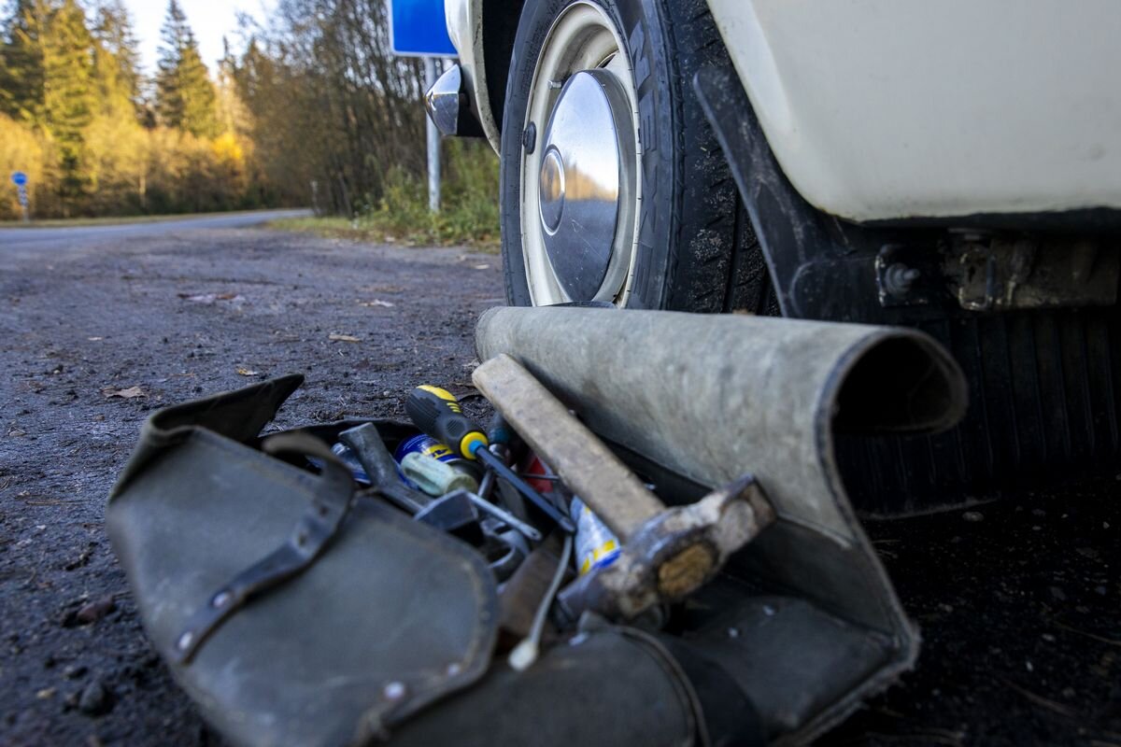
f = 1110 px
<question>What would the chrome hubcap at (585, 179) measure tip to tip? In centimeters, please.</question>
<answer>It comes to about 23.5 cm.</answer>
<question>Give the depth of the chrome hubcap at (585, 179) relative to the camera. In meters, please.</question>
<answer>I'd estimate 1.122 m.</answer>
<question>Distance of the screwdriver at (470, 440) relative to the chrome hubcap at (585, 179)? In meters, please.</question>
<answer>Roughly 0.325 m.</answer>
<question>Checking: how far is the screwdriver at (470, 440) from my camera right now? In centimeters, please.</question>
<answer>94.7 cm.</answer>
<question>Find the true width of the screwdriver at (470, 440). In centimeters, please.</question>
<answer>About 2.8 cm.</answer>
